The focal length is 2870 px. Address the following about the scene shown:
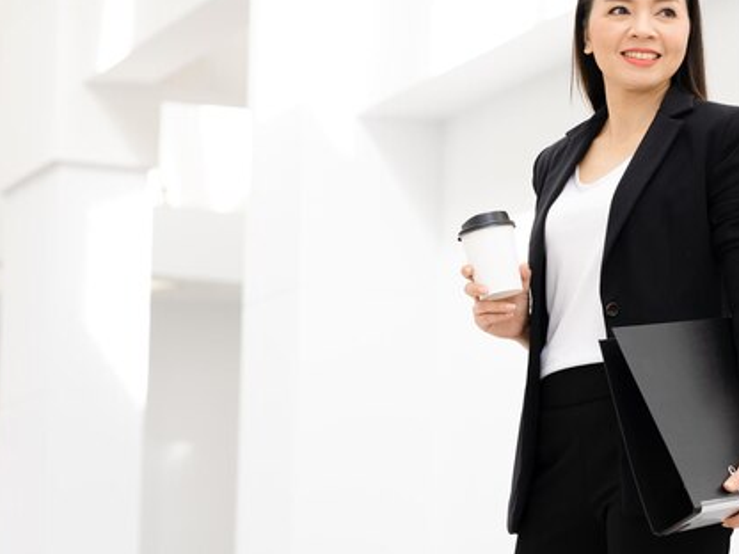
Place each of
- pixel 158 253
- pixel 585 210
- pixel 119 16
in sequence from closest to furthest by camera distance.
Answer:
pixel 585 210 → pixel 119 16 → pixel 158 253

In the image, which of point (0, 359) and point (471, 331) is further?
point (0, 359)

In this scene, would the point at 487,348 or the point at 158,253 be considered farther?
the point at 158,253

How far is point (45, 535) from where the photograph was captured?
1307 cm

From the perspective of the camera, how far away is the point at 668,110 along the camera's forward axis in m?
3.87

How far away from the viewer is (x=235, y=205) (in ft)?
73.6

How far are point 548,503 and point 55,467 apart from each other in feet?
31.4

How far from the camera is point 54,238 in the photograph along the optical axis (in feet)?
44.5

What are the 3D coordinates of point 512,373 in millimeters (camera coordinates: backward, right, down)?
(-9128, 455, 308)

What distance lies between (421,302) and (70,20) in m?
4.19

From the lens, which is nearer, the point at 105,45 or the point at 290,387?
the point at 290,387

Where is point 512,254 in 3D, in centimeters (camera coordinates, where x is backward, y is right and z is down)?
(-392, 20, -3)

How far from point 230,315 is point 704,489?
21.1m

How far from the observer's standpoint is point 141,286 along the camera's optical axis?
13.6 m

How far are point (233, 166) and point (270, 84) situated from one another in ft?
41.5

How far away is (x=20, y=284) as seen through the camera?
13871mm

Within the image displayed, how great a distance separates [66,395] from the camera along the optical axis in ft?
43.6

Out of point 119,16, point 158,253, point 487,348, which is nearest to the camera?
point 487,348

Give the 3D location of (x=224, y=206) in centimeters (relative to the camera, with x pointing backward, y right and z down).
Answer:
(-2243, -113, -55)

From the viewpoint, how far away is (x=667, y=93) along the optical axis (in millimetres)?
3964

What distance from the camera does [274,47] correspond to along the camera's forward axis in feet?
32.3

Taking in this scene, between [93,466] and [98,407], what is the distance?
276mm

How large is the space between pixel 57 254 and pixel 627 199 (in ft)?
32.3
